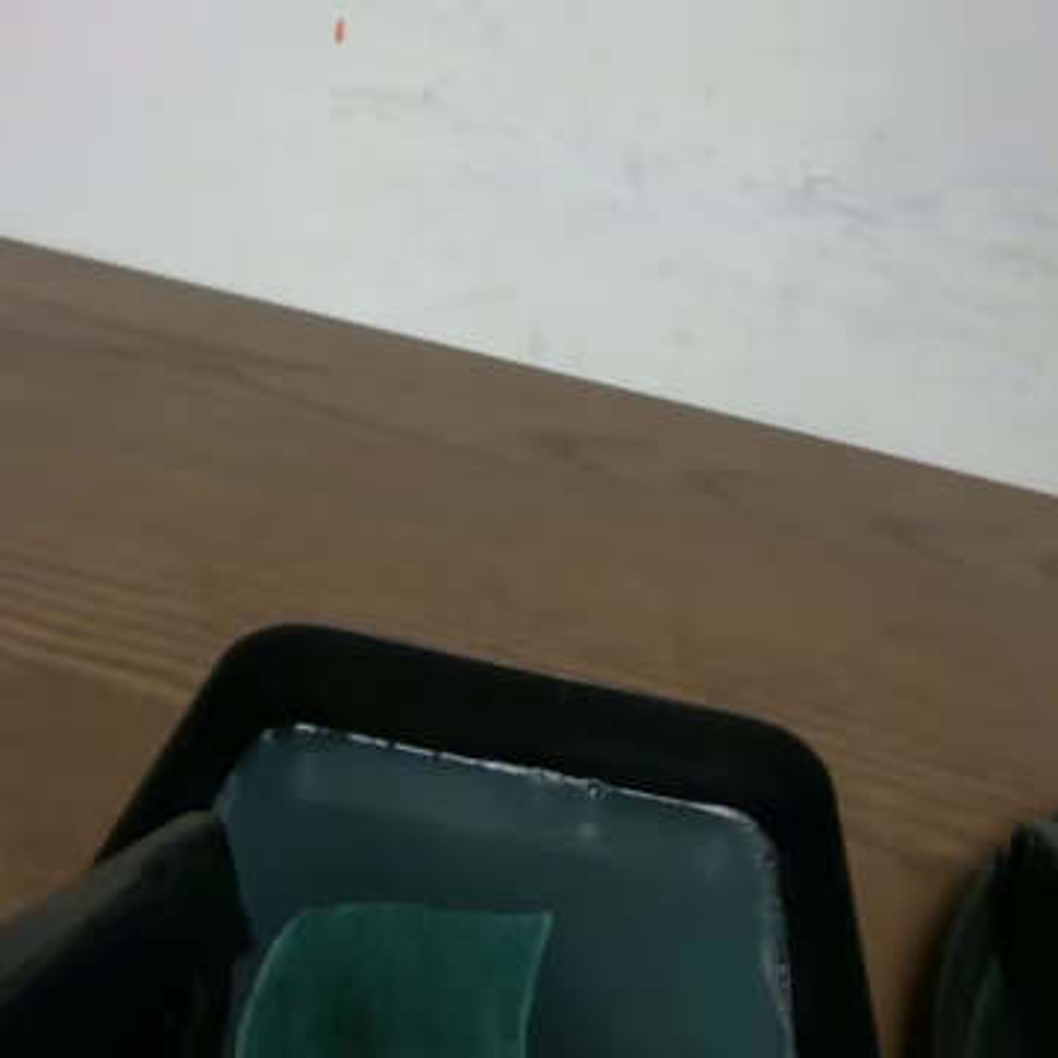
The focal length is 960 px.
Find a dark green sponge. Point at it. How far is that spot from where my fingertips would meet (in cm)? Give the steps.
Where the fingertips would meet: at (609, 868), depth: about 9.5 cm
Dark green sponge: at (392, 980), depth: about 22.1 cm
Ahead = object depth - fingertip depth = 22.1 - 9.5 = 12.6 cm
Right of the fingertips: about -5.2 cm
Down from the fingertips: about 7.1 cm
Straight-line distance = sqrt(ahead^2 + right^2 + down^2) = sqrt(12.6^2 + (-5.2)^2 + 7.1^2) = 15.4 cm
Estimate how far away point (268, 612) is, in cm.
36.3
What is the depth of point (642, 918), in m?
0.280
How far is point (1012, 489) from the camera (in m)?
0.624
